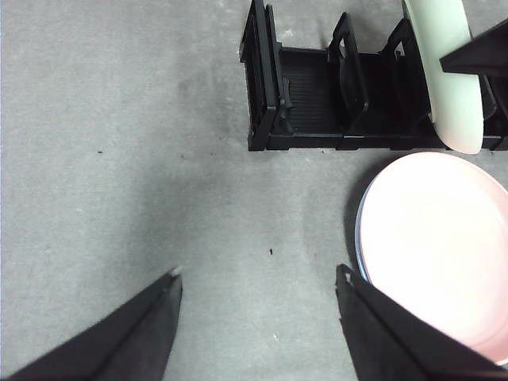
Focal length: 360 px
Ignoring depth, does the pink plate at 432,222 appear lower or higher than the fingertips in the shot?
higher
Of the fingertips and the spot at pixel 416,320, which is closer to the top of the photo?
the fingertips
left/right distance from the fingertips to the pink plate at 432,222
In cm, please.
17.7 cm to the right
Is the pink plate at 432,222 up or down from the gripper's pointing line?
down
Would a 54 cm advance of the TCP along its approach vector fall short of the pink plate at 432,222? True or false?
false
